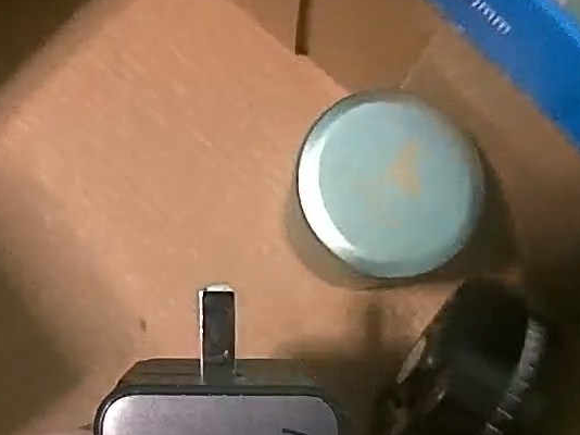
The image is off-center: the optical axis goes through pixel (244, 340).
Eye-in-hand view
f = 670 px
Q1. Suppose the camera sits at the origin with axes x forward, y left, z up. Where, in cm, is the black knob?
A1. 14.6, -5.8, -1.7

